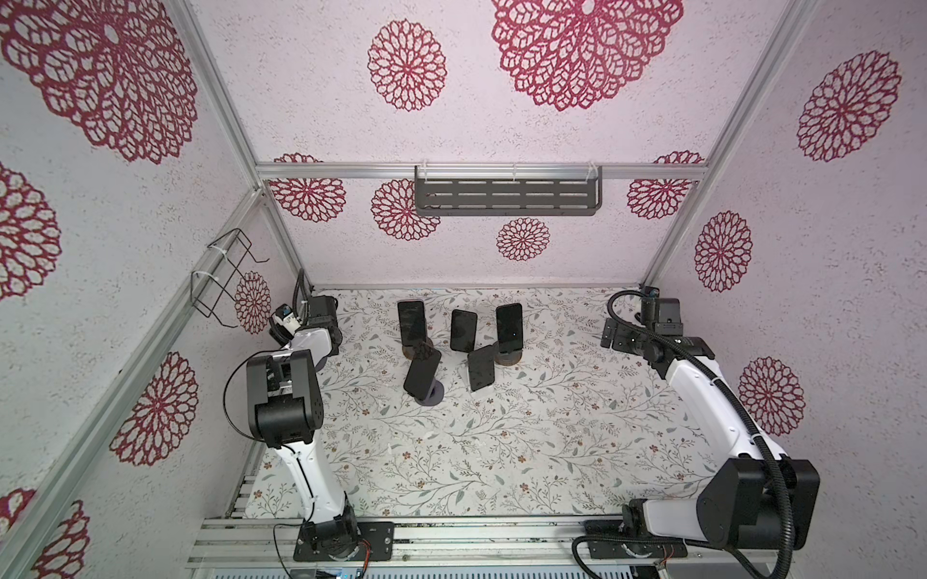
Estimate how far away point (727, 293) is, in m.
0.932
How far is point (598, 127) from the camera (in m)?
0.885
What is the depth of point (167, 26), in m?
0.687
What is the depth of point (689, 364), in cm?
55.1
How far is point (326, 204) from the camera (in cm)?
104.0
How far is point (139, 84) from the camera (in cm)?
62.6
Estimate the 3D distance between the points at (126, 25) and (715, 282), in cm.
135.6
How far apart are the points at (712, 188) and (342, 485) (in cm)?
121.1
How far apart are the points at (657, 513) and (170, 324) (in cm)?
93.1
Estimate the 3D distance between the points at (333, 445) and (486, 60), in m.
0.954
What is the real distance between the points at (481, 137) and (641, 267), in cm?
71.4
